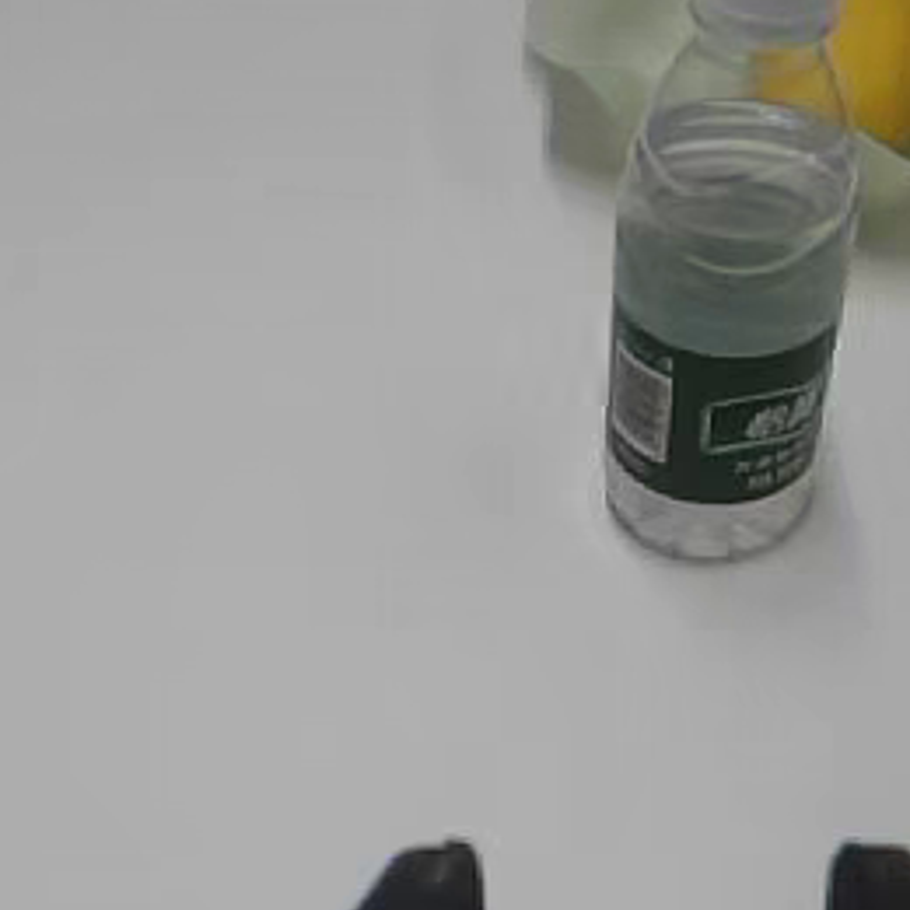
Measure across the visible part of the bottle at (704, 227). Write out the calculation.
Actual span ≈ 5.5 cm
Endpoints: (617, 219), (850, 242)
Span in pixels = √((850 − 617)² + (242 − 219)²) = 234 px
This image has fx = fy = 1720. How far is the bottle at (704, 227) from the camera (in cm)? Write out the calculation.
Depth = focal length × actual span ÷ span in pixels = 1720 × 5.5 ÷ 234 = 40.4 cm
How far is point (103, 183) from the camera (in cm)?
57.4
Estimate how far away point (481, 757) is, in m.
0.421
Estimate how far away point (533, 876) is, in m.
0.399
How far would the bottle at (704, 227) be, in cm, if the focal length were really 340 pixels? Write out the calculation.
Depth = focal length × actual span ÷ span in pixels = 340 × 5.5 ÷ 234 = 8.0 cm
